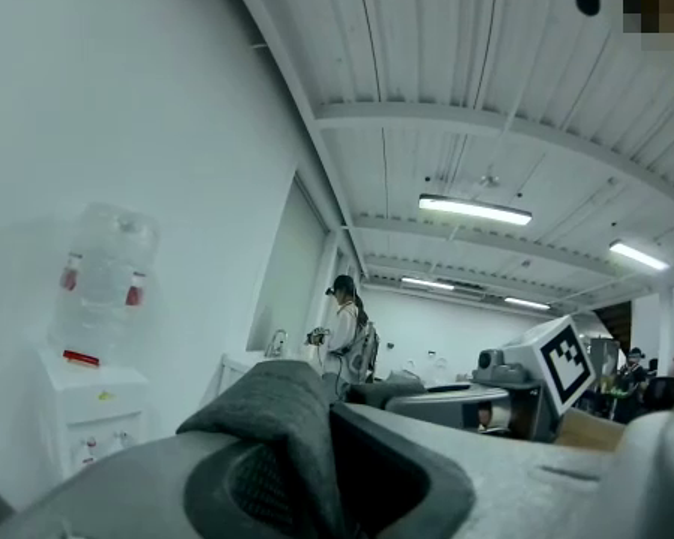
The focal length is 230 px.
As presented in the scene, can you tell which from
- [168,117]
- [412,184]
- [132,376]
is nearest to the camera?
[132,376]

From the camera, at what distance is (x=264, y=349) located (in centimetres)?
206.0

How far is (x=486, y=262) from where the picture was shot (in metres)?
3.80

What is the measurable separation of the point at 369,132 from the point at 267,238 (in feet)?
4.51

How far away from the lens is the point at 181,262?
3.158 ft

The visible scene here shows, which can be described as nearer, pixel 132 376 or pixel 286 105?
pixel 132 376

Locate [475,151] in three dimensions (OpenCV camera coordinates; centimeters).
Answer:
(127.8, -111.3, 185.1)

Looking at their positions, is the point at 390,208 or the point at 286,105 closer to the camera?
the point at 286,105

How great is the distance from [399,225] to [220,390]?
10.051 feet

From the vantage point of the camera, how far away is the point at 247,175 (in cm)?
136.3

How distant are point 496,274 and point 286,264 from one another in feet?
13.62

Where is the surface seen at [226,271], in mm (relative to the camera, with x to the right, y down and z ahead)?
(-664, 3, 1282)

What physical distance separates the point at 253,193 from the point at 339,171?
4.812 ft

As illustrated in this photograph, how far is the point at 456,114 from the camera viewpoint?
1.43 m

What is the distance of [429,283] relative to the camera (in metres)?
4.57

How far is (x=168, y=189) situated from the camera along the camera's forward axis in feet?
2.77

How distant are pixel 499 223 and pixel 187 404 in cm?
378.2

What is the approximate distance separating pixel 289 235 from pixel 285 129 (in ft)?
3.40

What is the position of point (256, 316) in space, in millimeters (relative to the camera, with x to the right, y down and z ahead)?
(-712, 412, 1899)

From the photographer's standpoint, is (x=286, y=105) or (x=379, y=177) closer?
(x=286, y=105)

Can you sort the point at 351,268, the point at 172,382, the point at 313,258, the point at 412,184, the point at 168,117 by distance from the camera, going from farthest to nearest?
the point at 351,268
the point at 313,258
the point at 412,184
the point at 172,382
the point at 168,117

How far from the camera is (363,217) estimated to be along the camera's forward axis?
11.520 ft

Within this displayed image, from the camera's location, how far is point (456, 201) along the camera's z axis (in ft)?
6.87
